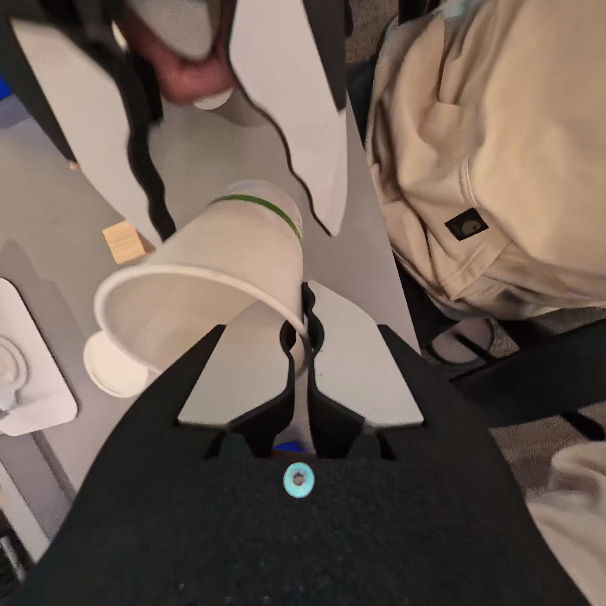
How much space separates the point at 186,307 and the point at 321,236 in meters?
0.181

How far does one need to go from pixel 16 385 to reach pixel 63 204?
0.925 ft

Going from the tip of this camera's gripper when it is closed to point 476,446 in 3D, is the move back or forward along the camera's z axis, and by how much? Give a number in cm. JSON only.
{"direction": "back", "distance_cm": 8.5}

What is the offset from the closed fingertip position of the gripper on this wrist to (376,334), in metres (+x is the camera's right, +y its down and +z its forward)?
(0.028, 0.021, -0.052)

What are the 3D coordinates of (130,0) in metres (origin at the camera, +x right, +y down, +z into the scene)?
(-0.058, -0.101, 0.085)

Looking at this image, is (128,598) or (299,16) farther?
(299,16)

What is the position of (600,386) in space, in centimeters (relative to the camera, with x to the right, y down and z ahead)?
(35.3, 9.9, 30.1)

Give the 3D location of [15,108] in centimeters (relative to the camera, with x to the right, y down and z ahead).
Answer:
(-33.7, -22.8, 29.8)

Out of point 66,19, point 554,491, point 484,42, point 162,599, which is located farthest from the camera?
point 484,42

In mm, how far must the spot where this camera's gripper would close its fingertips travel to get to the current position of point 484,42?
360

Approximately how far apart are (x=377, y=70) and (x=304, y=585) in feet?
1.500

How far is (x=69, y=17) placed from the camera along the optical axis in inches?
3.15

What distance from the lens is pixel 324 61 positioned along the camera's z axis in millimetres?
81

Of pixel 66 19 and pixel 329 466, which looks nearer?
pixel 329 466

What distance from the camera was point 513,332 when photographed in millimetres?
414

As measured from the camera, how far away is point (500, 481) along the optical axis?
52 millimetres

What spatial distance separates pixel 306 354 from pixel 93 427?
0.451 metres

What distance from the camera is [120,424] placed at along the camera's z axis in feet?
0.205

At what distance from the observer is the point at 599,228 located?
231 mm

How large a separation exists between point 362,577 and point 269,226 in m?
0.117

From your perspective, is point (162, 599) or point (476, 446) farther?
point (476, 446)

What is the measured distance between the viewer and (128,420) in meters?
0.063

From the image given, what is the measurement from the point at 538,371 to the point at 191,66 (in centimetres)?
42.8

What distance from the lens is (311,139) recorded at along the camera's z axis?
9.6 cm

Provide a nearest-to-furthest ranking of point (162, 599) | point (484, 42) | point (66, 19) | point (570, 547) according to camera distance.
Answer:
point (162, 599) < point (66, 19) < point (570, 547) < point (484, 42)

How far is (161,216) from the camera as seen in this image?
0.126 m

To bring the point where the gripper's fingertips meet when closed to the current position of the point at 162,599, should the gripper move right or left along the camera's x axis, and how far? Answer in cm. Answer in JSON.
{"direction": "left", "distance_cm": 1.9}
